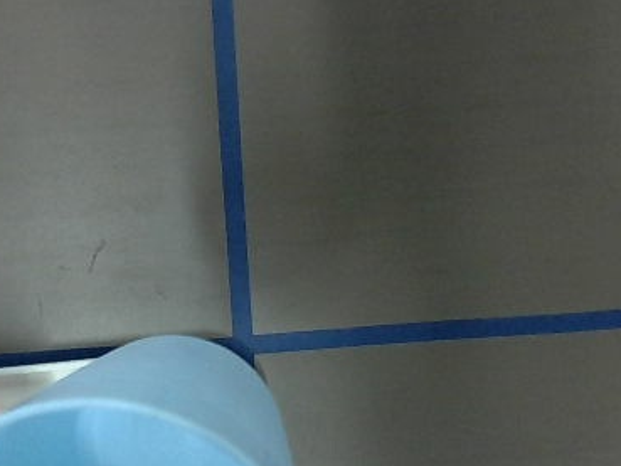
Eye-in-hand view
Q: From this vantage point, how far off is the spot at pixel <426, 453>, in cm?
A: Roughly 40.6 cm
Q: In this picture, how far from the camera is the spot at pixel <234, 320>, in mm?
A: Roughly 390 mm
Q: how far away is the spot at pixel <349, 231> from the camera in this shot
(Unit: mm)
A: Roughly 389 mm
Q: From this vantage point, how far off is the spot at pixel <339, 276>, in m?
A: Roughly 0.391 m
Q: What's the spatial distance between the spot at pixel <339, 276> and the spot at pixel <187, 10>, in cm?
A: Roughly 14.7 cm
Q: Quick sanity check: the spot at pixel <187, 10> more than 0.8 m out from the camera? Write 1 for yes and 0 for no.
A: 0
